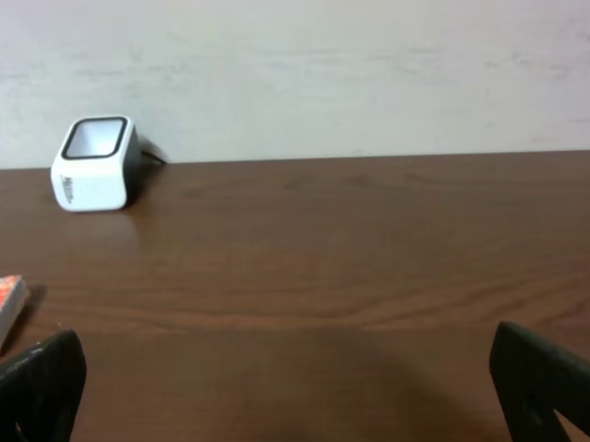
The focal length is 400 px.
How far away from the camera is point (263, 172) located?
574mm

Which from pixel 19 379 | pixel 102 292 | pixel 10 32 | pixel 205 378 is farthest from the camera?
pixel 10 32

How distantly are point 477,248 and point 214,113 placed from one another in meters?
0.392

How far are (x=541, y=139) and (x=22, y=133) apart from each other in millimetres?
785

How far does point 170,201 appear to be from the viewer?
0.509 m

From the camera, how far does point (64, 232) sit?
45.2 centimetres

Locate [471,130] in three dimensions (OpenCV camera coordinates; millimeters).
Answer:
(261, -134, 599)

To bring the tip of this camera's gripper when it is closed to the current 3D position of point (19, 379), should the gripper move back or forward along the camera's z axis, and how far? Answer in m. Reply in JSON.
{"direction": "back", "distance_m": 0.024}

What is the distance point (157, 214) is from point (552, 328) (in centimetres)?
41.4

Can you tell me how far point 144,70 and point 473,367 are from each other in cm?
52.8

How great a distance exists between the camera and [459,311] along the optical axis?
1.093 feet

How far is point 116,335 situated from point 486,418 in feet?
0.898

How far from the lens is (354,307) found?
1.115ft

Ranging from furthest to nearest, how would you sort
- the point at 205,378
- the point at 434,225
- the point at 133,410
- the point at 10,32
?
the point at 10,32 → the point at 434,225 → the point at 205,378 → the point at 133,410

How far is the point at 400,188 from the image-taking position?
520 mm

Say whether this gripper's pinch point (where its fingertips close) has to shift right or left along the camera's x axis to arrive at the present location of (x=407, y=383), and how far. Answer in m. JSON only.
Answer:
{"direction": "right", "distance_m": 0.081}

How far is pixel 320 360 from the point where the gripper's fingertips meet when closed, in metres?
0.211

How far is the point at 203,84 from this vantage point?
55.5 cm

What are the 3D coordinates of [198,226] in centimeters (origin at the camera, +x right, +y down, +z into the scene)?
(-11.1, 0.6, 45.4)

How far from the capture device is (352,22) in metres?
0.520

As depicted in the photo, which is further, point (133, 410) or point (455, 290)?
point (455, 290)

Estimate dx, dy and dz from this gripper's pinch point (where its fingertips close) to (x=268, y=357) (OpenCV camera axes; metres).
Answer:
(-0.016, 0.067, 0.201)

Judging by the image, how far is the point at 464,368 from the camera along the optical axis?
285mm

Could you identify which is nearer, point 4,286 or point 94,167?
point 4,286

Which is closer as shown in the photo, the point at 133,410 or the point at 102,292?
the point at 133,410

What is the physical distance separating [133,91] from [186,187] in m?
0.162

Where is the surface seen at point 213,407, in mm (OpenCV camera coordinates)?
(-54, 124, 262)
